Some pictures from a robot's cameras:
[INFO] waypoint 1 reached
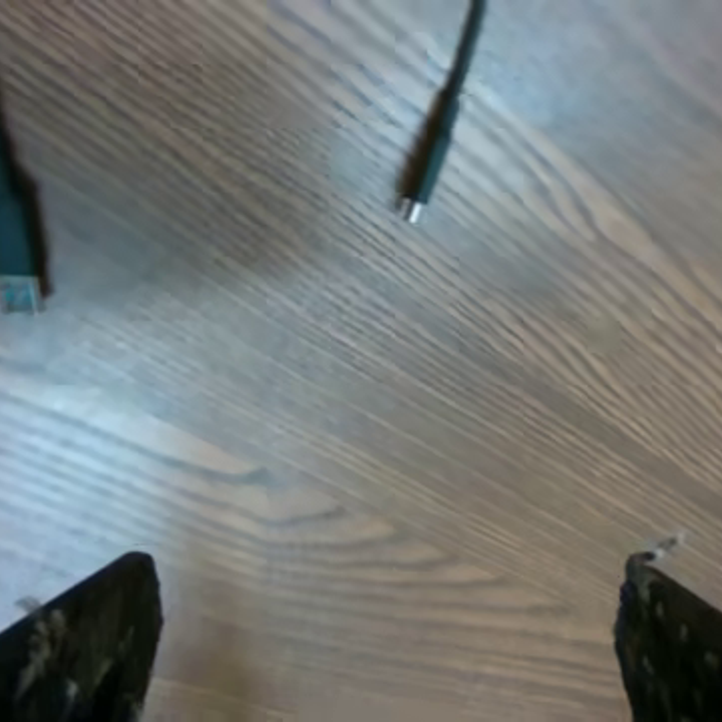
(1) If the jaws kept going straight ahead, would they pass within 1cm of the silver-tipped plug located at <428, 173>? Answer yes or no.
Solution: no
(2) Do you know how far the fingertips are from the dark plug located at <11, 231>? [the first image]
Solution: 16.9cm
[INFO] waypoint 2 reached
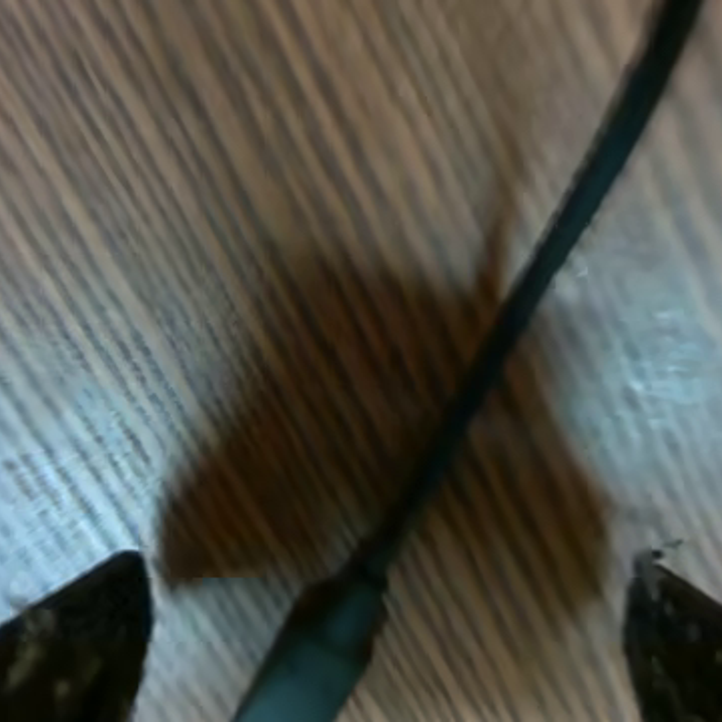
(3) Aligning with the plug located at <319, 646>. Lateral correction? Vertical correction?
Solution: left: 1.1cm, down: 1.0cm
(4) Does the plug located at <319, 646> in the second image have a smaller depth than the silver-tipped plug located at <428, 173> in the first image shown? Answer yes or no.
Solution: yes
